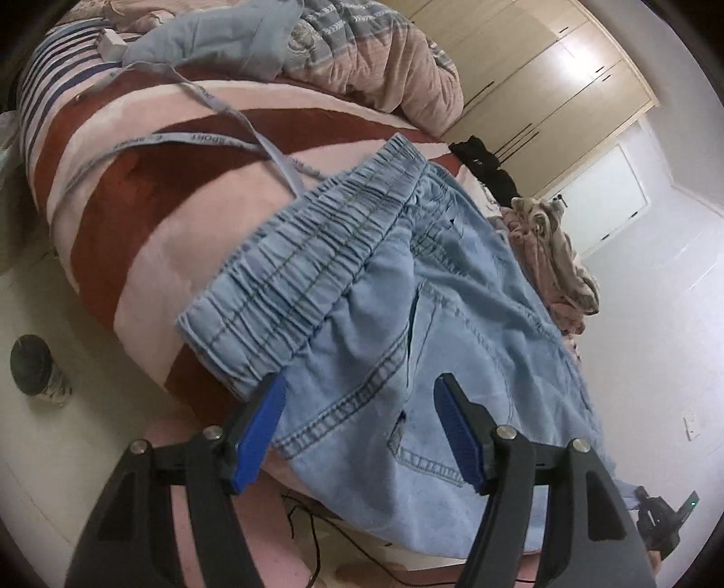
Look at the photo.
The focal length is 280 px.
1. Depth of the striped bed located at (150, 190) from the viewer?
120 millimeters
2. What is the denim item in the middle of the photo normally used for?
Wearing as clothing
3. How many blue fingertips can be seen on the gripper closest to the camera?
Two
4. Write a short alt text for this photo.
A gripper with blue-tipped fingers holds light blue denim clothing beside a bed with striped bedding.
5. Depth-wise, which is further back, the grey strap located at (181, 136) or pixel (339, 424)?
the grey strap located at (181, 136)
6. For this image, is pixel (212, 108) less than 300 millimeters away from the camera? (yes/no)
yes
